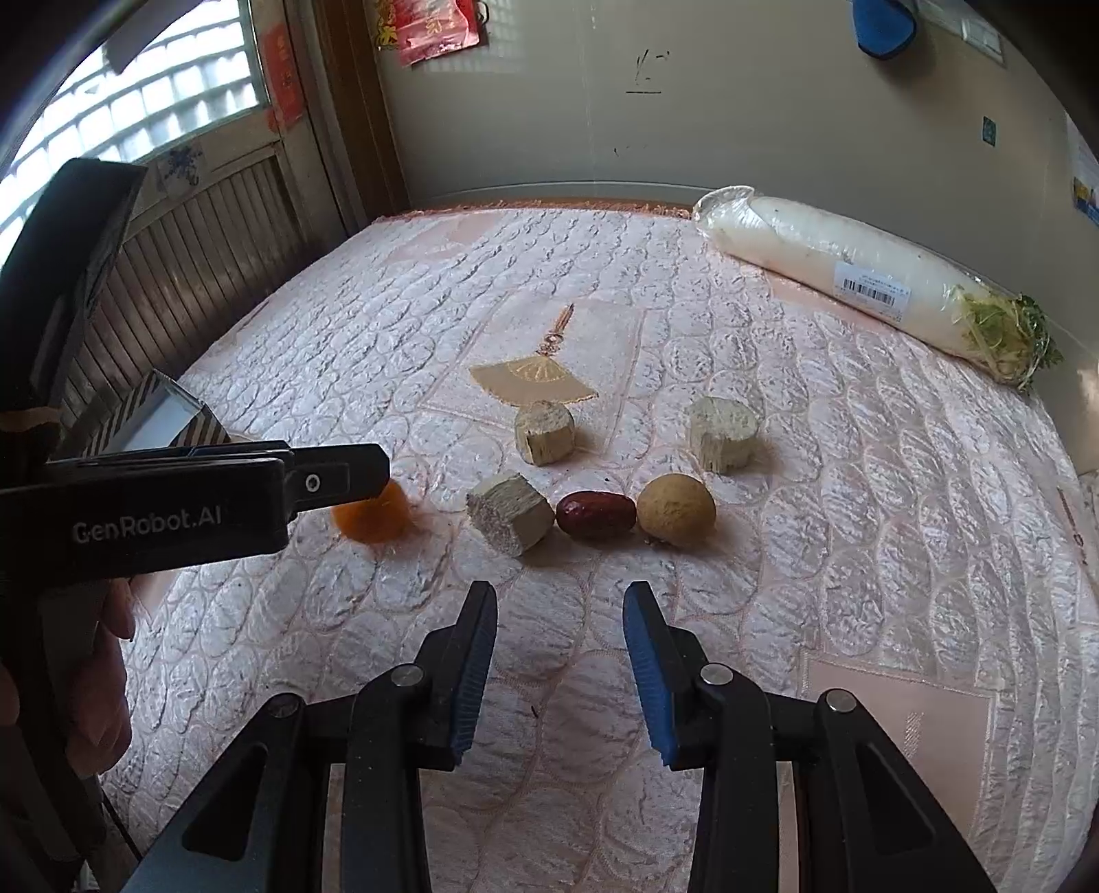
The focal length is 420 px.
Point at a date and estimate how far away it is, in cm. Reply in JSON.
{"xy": [593, 516], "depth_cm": 15.1}
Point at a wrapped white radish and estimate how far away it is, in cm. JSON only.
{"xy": [858, 274], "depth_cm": 21.6}
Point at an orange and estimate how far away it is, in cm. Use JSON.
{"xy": [371, 518], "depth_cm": 15.8}
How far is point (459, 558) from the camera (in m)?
0.161
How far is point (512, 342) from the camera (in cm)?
25.0
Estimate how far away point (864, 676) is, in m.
0.110
